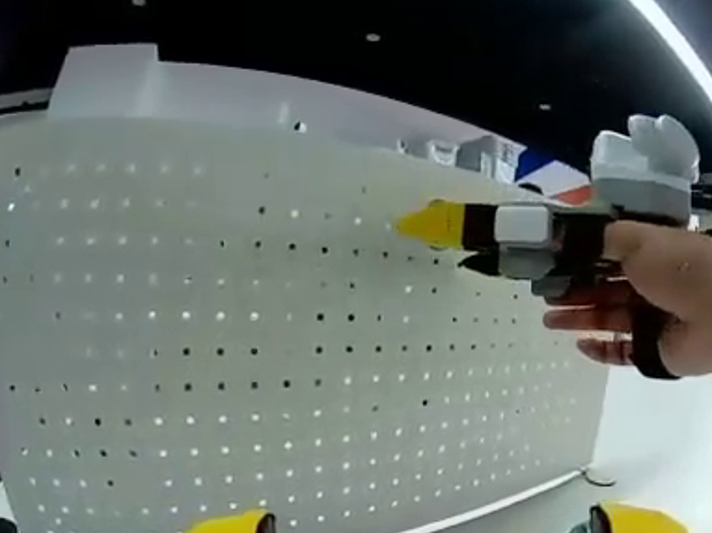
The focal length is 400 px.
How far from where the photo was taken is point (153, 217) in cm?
25.7

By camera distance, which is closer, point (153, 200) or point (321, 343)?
point (153, 200)

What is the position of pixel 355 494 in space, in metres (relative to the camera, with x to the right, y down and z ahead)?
(-0.008, 0.203, 0.314)

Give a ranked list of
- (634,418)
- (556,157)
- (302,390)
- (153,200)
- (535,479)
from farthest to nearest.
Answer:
(556,157) → (634,418) → (535,479) → (302,390) → (153,200)

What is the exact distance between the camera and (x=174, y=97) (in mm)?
2448

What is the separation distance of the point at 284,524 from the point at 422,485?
14.3 cm

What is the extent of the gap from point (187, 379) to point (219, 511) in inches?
4.55

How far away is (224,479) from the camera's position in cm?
27.1

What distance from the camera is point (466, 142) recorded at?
307.1 cm

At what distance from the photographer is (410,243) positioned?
33.6cm

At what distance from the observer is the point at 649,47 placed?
6.253 ft

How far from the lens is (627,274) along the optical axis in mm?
175

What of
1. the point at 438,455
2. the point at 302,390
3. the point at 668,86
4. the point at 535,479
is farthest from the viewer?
the point at 668,86

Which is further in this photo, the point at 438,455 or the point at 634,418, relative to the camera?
the point at 634,418

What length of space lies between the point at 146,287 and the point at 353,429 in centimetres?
20.3

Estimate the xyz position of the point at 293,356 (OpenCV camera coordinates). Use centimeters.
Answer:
(-4.9, 6.8, 29.6)

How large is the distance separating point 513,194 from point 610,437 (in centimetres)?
53.7

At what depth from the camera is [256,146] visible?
0.284 m

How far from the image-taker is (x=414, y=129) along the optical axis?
10.255 feet

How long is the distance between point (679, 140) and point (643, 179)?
0.040 m

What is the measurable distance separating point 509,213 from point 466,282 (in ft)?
0.510

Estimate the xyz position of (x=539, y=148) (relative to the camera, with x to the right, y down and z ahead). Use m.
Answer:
(1.792, -1.270, 3.591)
